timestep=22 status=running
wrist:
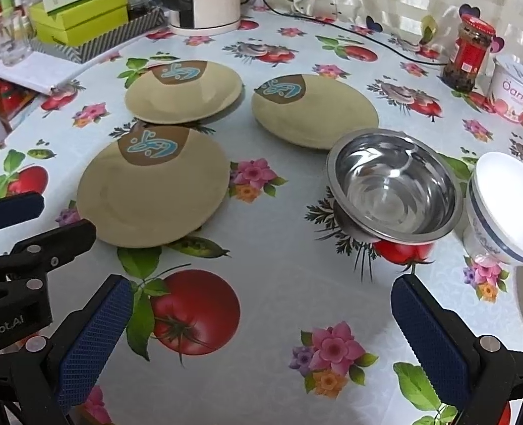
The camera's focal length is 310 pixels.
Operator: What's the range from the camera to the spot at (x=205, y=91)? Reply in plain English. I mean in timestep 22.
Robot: Relative to the camera, the spot at (x=205, y=91) sits at a depth of 14.5 inches.
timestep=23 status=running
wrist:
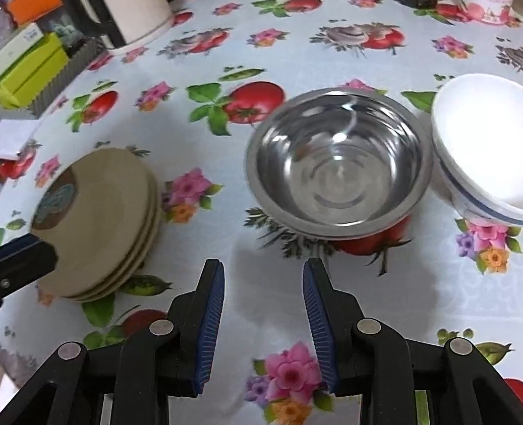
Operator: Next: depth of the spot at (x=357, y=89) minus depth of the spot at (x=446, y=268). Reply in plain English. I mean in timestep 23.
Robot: Seen from the camera, the spot at (x=357, y=89) lies further off than the spot at (x=446, y=268) by about 1.5 inches.
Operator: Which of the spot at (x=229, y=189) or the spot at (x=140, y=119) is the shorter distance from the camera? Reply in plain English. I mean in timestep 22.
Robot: Out of the spot at (x=229, y=189) and the spot at (x=140, y=119), closest to the camera is the spot at (x=229, y=189).
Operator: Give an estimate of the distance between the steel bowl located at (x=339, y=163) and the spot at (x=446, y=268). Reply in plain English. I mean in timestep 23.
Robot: The distance separating the steel bowl located at (x=339, y=163) and the spot at (x=446, y=268) is roughly 4.5 inches.
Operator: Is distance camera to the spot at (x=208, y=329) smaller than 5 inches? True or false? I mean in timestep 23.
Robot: true
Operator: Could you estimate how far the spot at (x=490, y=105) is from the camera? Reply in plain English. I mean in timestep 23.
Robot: Measured from the camera, the spot at (x=490, y=105) is 6.3 inches away.
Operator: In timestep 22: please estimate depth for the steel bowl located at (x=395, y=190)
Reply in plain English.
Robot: The distance between the lens and the steel bowl located at (x=395, y=190) is 11.2 inches.
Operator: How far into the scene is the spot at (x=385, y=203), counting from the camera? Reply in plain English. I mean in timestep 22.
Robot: The spot at (x=385, y=203) sits 10.9 inches from the camera.
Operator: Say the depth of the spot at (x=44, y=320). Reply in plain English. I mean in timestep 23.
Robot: The spot at (x=44, y=320) sits 9.2 inches from the camera.
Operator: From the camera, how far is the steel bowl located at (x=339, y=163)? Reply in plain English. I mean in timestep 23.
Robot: The steel bowl located at (x=339, y=163) is at a depth of 9.3 inches.
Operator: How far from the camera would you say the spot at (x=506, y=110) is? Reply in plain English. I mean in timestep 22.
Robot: The scene depth at the spot at (x=506, y=110) is 15.4 inches.
